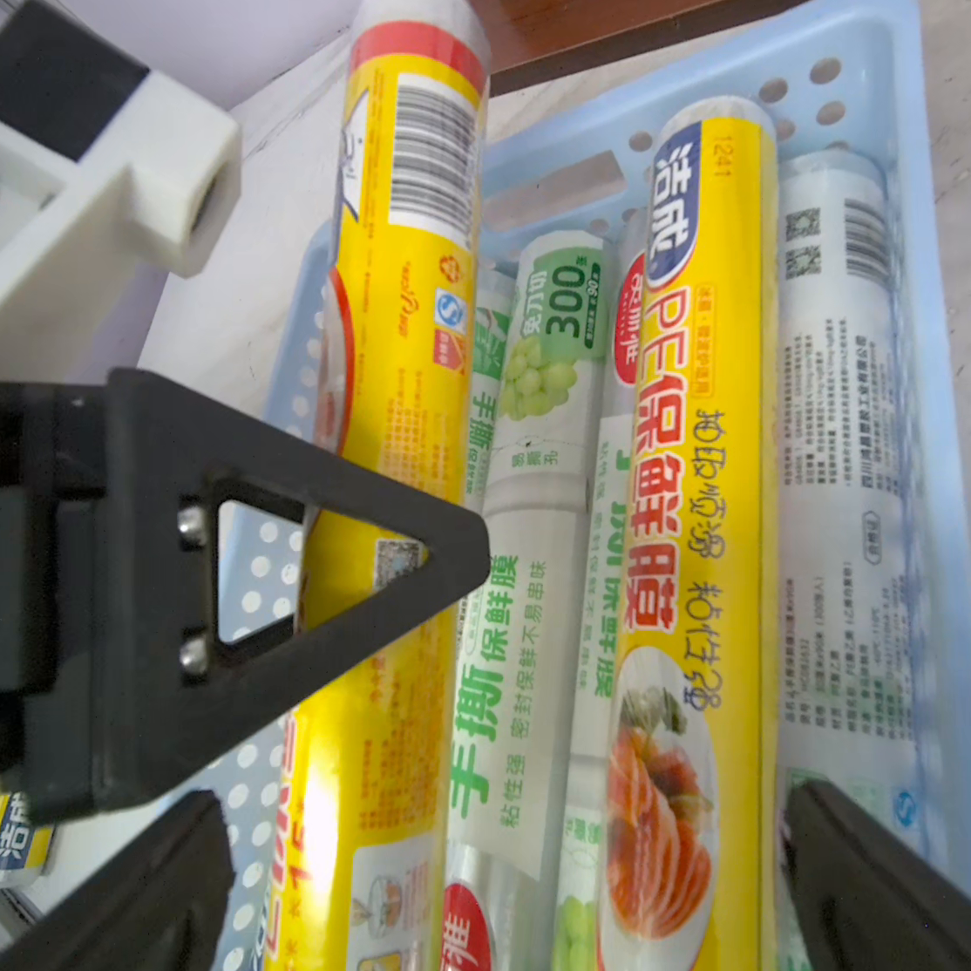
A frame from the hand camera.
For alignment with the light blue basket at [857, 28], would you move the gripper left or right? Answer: I'd say right.
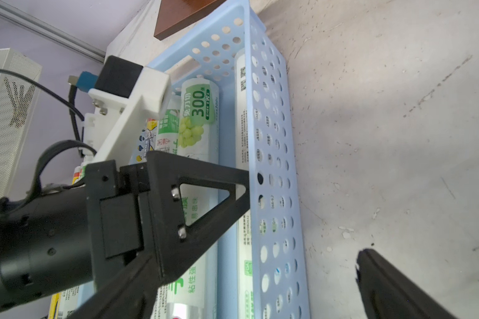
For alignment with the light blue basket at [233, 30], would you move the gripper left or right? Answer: I'd say left.
